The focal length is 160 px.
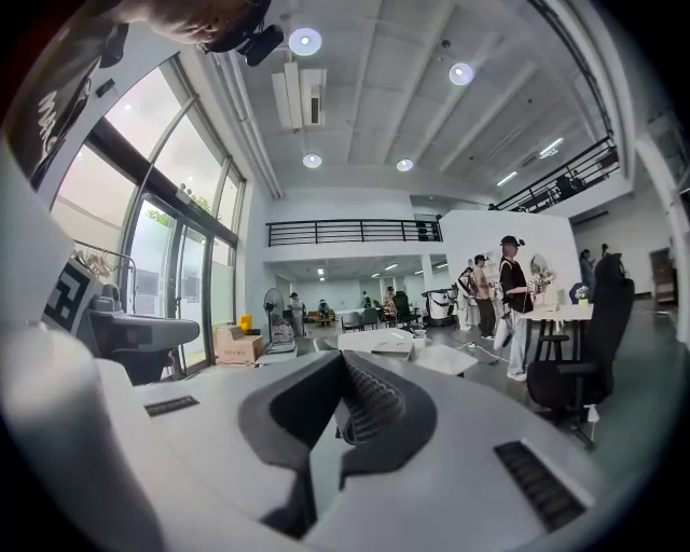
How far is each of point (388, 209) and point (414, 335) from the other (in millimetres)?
5122

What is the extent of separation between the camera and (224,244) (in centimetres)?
311.2

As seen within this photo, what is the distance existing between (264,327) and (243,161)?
4.27 meters

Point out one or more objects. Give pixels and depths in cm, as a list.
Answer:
- table (436, 358): 74.3 cm

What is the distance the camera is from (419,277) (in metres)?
8.02

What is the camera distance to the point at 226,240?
2971 mm

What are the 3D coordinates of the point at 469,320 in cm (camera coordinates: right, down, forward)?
(321.1, 128.7, 351.3)

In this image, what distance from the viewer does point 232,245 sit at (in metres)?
3.19

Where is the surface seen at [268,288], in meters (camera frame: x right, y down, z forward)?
(-2.386, 0.524, 4.684)

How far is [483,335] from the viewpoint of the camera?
2.53 m

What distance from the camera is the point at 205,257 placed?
2338 millimetres

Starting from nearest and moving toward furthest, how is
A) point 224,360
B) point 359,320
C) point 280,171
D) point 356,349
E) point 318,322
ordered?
point 356,349 → point 224,360 → point 359,320 → point 280,171 → point 318,322

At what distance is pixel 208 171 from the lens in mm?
2456

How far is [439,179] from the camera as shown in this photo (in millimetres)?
5509

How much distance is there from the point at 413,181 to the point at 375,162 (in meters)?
1.60

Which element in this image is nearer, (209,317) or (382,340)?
(382,340)

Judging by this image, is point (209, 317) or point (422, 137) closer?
point (209, 317)

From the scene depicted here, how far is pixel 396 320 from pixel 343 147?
5.53 m
